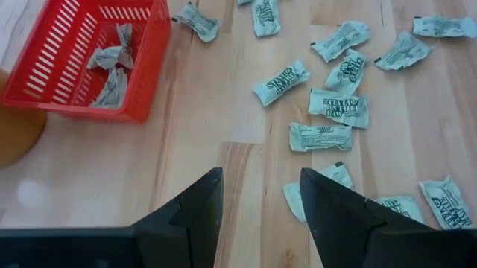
Ignoring left-right and up-down, how far ahead of the fingers along the gripper's axis is the basket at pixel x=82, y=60? Answer in millimeters.
179
Need the left-right offset of the basket wrt the fingertips. Answer in millimeters. Count left as positive.
185
In the camera's picture, would you move the gripper up or down to point at the basket?
up
